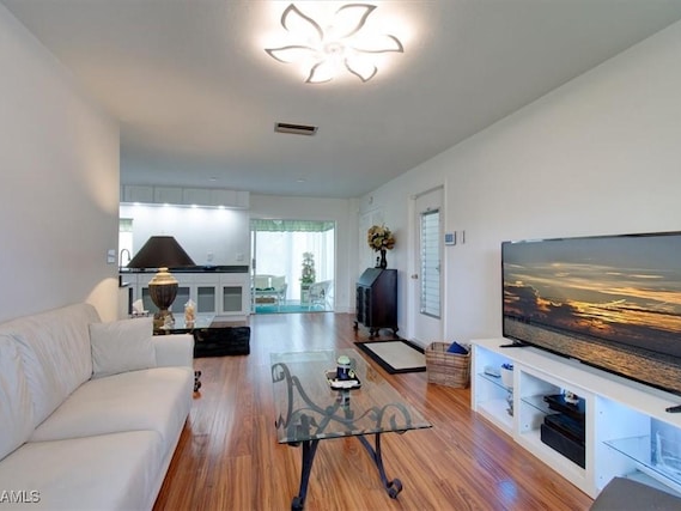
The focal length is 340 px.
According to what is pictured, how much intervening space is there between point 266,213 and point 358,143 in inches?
144

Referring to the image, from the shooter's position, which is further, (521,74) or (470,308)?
(470,308)

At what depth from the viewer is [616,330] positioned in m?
1.83

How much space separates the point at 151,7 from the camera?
1.64m

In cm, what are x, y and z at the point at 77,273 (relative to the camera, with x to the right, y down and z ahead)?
(-190, 13, 245)

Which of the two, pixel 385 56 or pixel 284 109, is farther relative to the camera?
pixel 284 109

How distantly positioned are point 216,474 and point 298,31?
7.96 feet

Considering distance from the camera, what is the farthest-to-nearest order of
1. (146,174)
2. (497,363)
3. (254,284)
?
(254,284), (146,174), (497,363)

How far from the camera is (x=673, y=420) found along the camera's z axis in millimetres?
1415

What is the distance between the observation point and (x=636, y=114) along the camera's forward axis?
1915 mm

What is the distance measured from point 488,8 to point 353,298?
611 cm

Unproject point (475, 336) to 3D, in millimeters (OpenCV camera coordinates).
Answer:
(1313, 790, 3299)

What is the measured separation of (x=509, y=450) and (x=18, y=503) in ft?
7.75

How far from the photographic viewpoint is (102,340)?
2.16 meters

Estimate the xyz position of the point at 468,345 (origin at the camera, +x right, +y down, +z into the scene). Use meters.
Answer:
(1.29, 0.90, 3.41)

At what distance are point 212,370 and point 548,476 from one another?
3.02 metres

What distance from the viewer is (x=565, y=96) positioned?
2.35m

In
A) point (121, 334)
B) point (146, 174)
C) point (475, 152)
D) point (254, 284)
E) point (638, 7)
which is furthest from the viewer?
point (254, 284)

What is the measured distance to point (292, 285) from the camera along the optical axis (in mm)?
8576

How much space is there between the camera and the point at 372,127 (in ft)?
10.4

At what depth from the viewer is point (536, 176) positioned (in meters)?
2.60

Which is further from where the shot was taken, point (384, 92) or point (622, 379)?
point (384, 92)

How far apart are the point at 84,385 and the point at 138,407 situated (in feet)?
1.89
